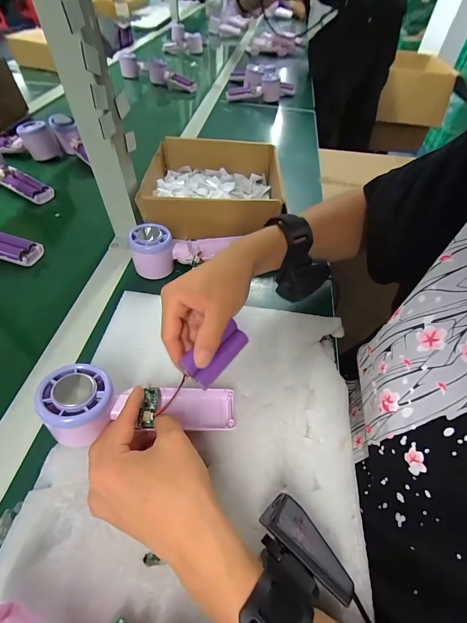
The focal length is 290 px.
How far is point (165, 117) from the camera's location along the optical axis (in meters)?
1.104

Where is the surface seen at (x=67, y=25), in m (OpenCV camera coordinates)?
(-0.147, -0.251, 0.292)

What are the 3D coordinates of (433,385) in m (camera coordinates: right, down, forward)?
(0.138, 0.053, 0.190)

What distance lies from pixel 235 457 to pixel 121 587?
12.3cm

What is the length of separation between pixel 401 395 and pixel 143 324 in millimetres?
275

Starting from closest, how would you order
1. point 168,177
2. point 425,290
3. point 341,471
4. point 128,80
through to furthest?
point 425,290, point 341,471, point 168,177, point 128,80

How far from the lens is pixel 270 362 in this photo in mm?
324

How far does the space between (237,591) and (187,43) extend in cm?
170.4

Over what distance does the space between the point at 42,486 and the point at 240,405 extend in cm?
18.5

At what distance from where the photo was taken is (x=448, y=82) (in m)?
1.480

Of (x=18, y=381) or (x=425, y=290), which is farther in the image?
(x=18, y=381)

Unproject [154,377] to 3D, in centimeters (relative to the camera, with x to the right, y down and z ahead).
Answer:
(-8.4, 7.4, 30.6)

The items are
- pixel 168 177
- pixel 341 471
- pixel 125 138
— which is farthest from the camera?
pixel 168 177

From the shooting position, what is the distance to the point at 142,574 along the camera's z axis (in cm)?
20.0

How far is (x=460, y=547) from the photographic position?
147 millimetres

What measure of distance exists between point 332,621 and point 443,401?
158mm

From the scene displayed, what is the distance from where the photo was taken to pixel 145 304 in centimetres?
36.7

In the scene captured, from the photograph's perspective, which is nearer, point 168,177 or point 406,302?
point 406,302

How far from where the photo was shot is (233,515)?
0.227 meters

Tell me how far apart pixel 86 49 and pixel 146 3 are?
2182 mm

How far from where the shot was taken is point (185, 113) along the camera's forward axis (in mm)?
1097

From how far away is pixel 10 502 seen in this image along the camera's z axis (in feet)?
0.783

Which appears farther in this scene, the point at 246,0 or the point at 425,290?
the point at 246,0
